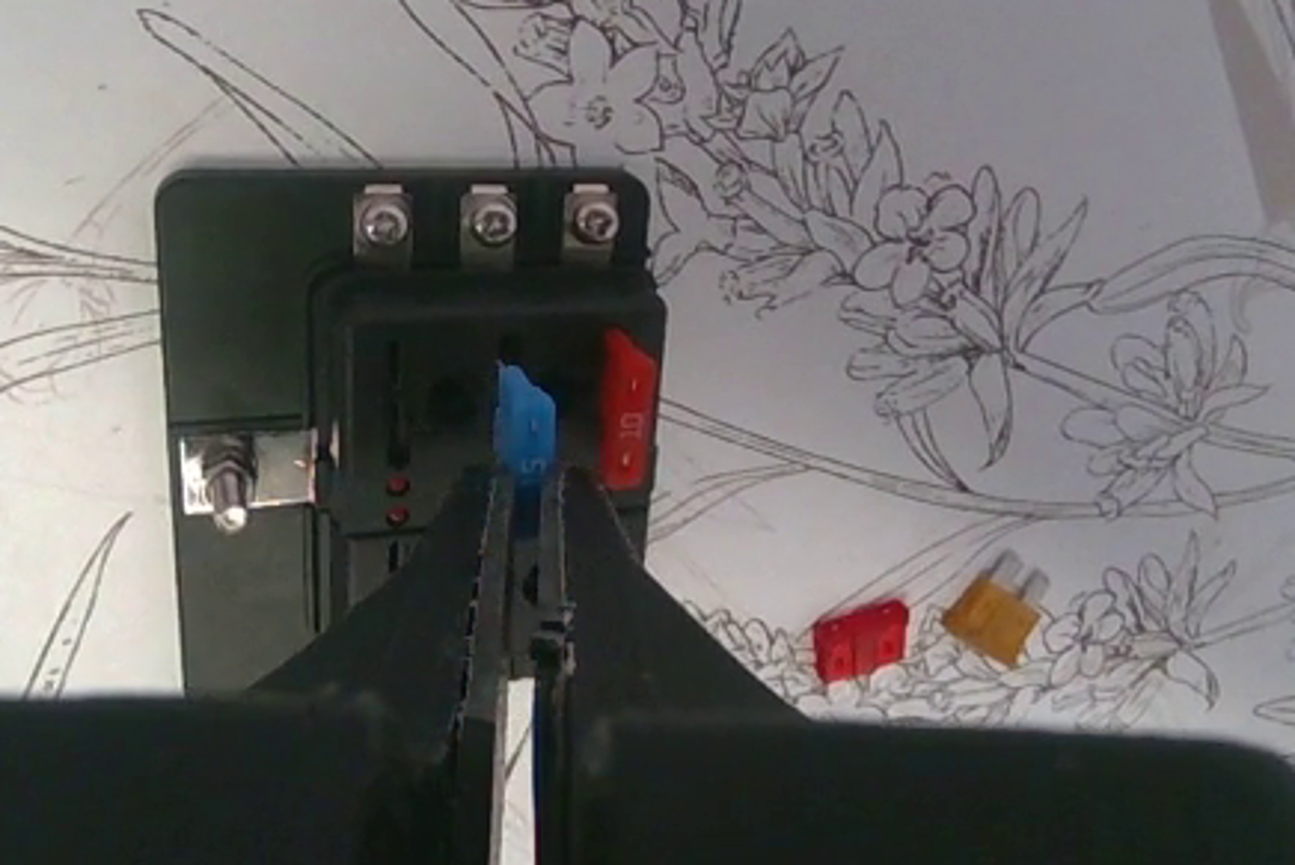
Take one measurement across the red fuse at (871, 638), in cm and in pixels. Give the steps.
Physical size: about 1.9 cm
Edges: (816, 652), (908, 629)
Apparent size = sqrt((908 - 816)^2 + (652 - 629)^2) = 95 px
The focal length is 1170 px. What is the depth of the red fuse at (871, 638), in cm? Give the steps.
Depth = focal length * physical size / apparent size = 1170 * 1.9 / 95 = 23.4 cm
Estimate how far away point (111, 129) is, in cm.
15.4
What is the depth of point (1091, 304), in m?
0.210
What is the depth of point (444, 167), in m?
0.168
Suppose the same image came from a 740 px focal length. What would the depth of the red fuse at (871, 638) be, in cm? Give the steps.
Depth = focal length * physical size / apparent size = 740 * 1.9 / 95 = 14.8 cm
